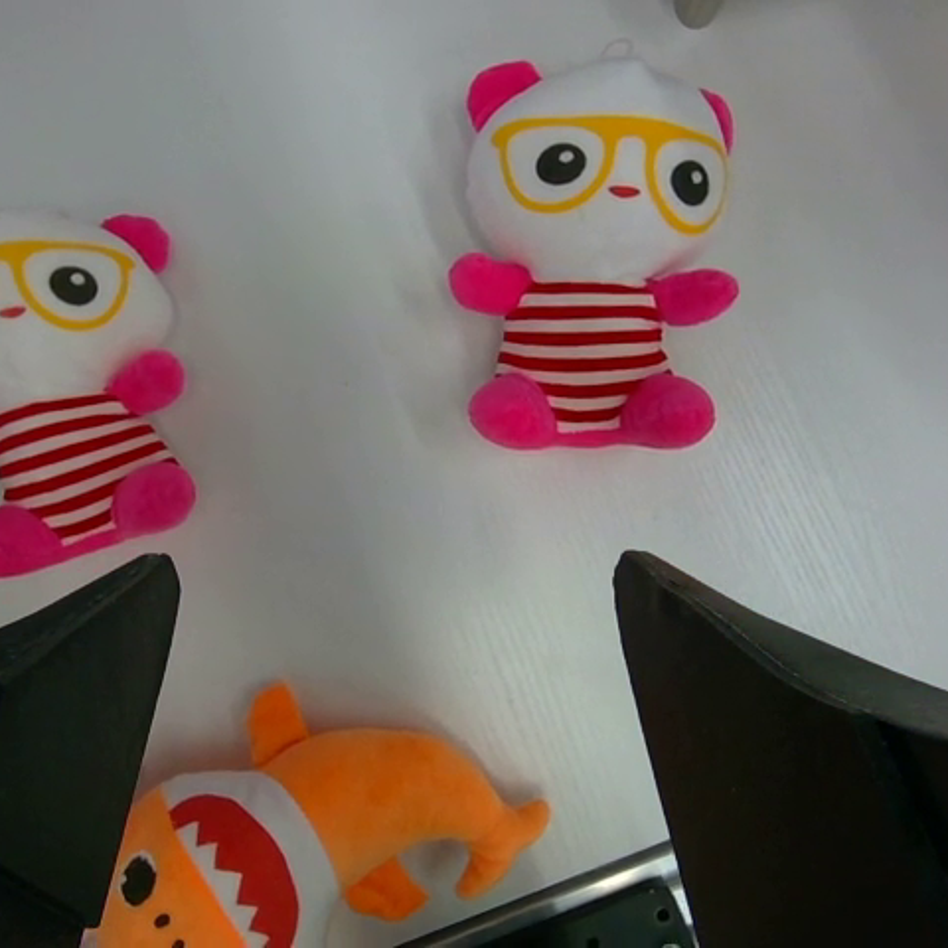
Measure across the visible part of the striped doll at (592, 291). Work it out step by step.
Real span ≈ 18.3 cm
Edges: (590, 64), (595, 445)
Span in pixels = √((595 - 590)² + (445 - 64)²) = 381 px
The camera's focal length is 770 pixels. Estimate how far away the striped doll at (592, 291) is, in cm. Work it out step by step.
Distance from the camera = focal length · real span / span in pixels = 770 · 18.3 / 381 = 37.0 cm
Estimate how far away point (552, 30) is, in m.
0.438
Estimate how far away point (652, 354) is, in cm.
37.7
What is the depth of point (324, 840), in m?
0.363
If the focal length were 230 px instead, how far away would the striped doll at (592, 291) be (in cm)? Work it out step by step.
Distance from the camera = focal length · real span / span in pixels = 230 · 18.3 / 381 = 11.0 cm
